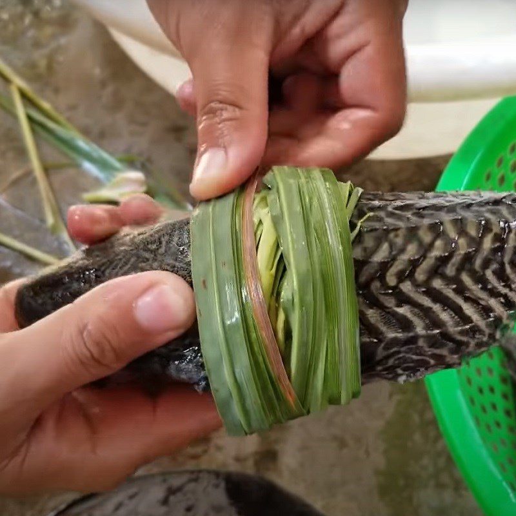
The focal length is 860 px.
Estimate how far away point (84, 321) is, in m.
0.272
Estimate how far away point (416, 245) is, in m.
0.277
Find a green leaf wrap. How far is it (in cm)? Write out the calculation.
Pixel: (288, 298)
Opposite edges: (267, 428), (286, 167)
Size in the image = √((286 − 267)² + (428 − 167)²) = 262 px
Physical size ≈ 8.3 cm
Distance = focal length × physical size / size in the image = 860 × 8.3 / 262 = 27.2 cm
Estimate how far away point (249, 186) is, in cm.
29.8
